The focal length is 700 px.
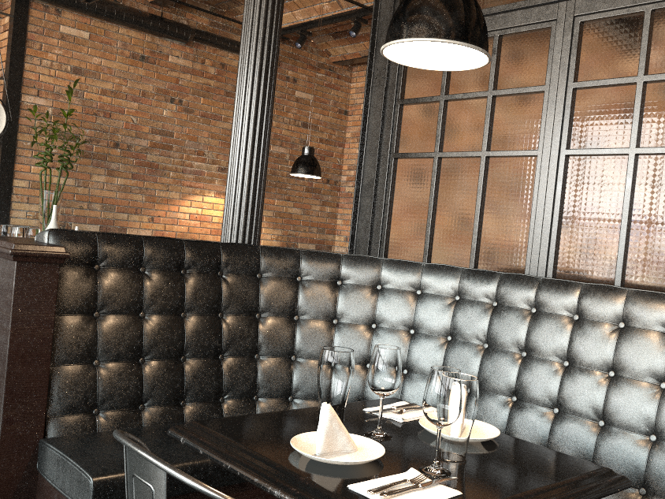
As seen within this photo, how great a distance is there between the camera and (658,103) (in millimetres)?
2826

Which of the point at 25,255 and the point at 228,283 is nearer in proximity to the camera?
the point at 25,255

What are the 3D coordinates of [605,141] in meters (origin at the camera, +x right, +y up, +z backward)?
(1.18, 0.47, -2.99)

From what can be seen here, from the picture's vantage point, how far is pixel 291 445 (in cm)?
173

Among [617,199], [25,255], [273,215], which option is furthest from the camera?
[273,215]

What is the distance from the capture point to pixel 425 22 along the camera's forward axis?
1.71m

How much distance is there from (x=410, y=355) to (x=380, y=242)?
1091 millimetres

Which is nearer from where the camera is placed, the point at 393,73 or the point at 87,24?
the point at 393,73

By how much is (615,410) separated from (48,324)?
1.94m

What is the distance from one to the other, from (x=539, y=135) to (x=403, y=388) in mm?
1335

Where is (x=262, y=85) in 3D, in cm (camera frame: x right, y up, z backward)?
(-35, 83, -354)

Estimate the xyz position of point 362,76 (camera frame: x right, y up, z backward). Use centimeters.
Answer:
(39, 226, -912)

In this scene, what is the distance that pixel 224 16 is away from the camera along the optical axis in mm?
7942

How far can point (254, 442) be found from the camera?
1731 millimetres

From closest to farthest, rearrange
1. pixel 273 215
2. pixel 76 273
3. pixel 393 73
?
pixel 76 273 < pixel 393 73 < pixel 273 215

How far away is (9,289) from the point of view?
2340 millimetres

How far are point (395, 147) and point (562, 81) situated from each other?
3.50 feet

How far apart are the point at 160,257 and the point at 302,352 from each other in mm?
744

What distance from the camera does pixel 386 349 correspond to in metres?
1.85

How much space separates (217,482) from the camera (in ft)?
7.73

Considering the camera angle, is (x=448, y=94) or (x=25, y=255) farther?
(x=448, y=94)

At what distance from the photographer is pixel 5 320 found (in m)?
2.35

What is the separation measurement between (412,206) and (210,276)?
134cm
